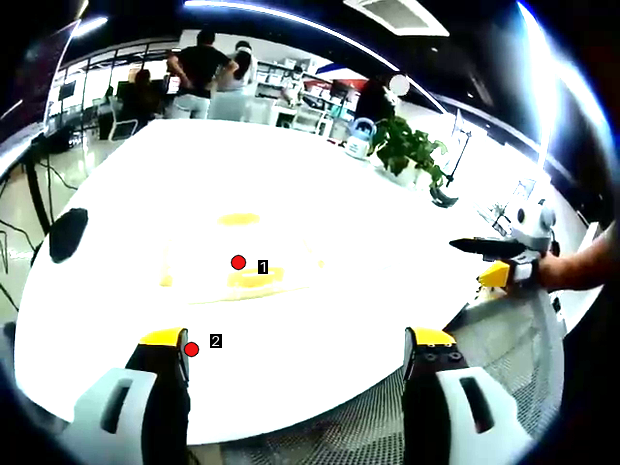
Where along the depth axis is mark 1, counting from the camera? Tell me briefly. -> Its depth is about 23cm.
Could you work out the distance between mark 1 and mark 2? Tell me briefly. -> approx 12cm
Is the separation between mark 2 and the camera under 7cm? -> no
